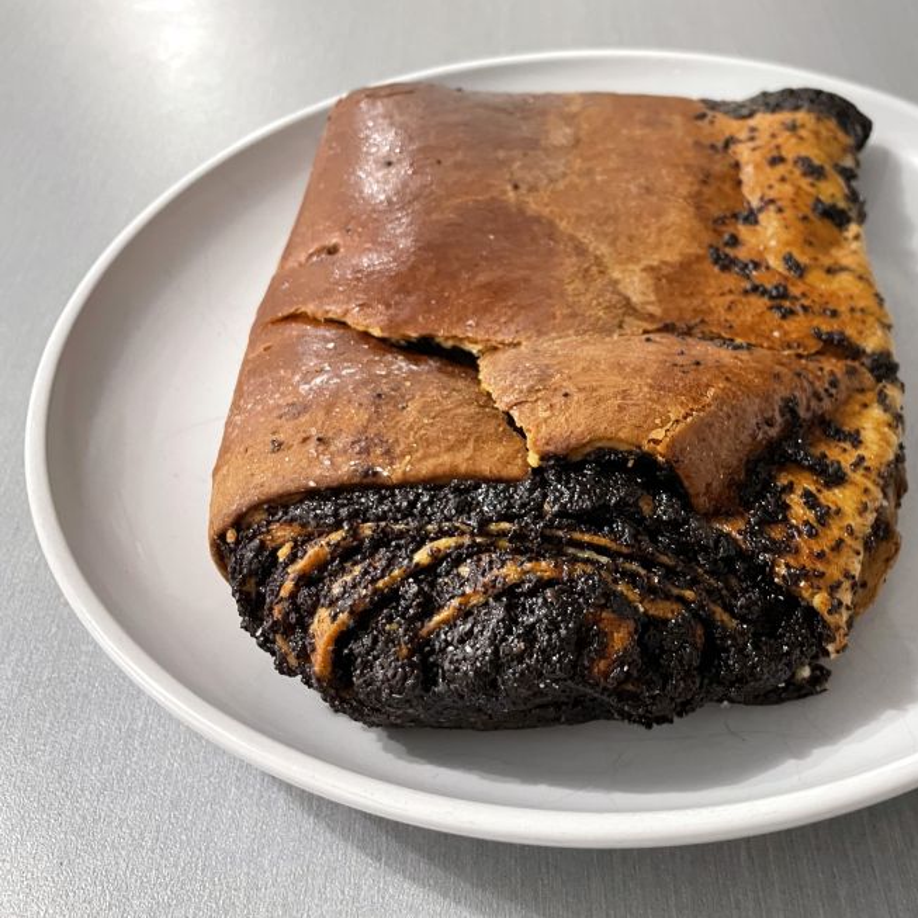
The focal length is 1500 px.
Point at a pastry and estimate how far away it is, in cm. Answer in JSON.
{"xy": [564, 411], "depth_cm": 26.1}
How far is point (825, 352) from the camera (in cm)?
29.3
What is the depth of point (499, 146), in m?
0.316
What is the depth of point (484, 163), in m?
0.311
